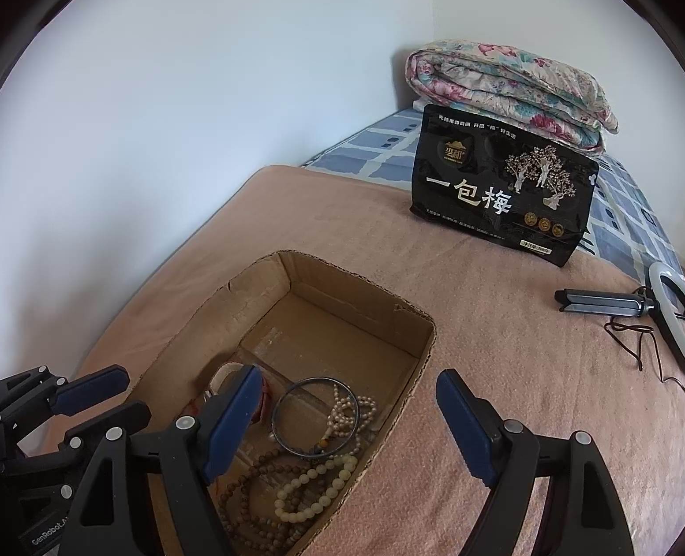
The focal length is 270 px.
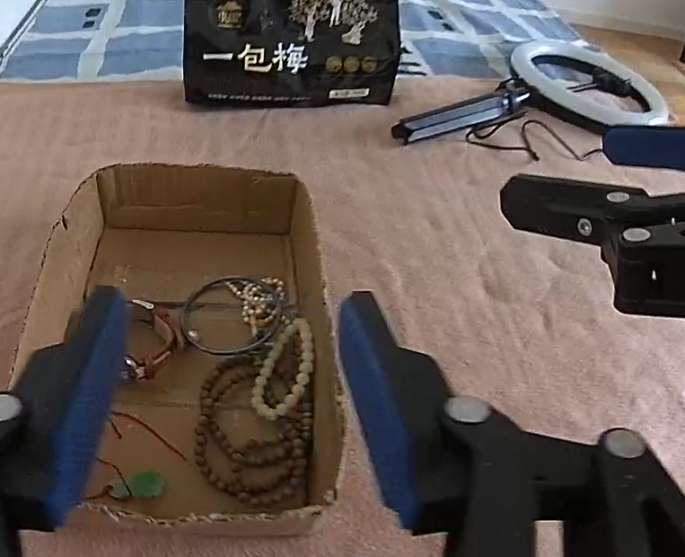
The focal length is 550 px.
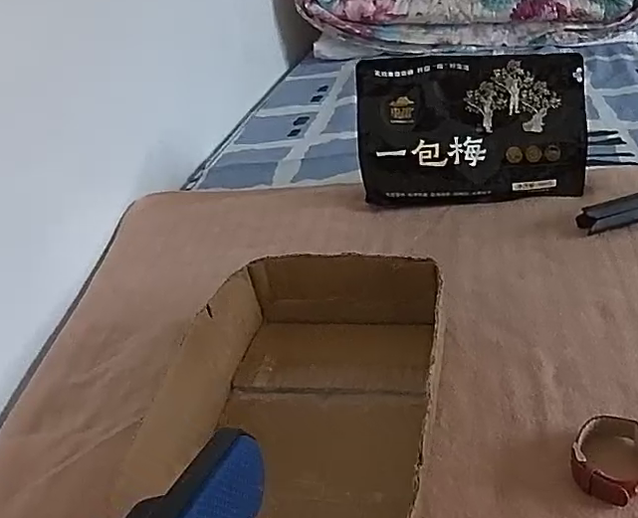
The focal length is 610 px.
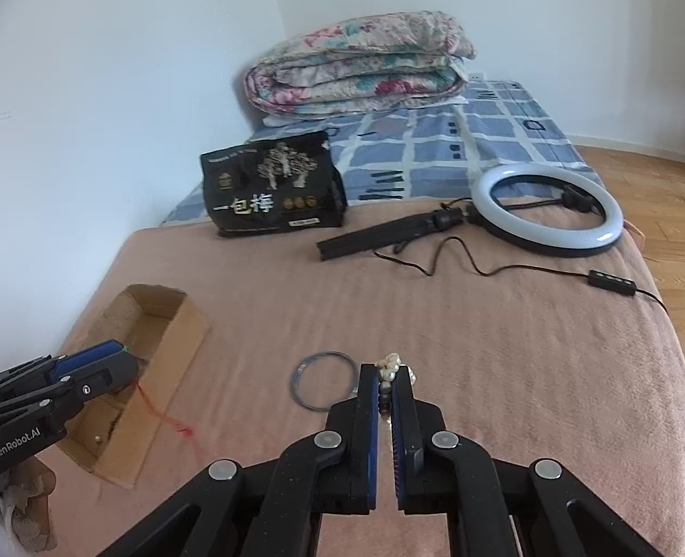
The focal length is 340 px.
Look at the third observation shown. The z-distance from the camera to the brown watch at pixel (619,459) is 33.4 centimeters.
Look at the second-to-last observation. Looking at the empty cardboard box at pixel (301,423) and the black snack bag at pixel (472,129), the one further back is the black snack bag.
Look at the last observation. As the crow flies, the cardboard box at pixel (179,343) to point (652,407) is 52.8 centimeters.
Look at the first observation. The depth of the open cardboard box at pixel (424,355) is 17.5 centimeters.
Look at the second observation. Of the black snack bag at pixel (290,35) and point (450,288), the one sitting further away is the black snack bag at pixel (290,35).
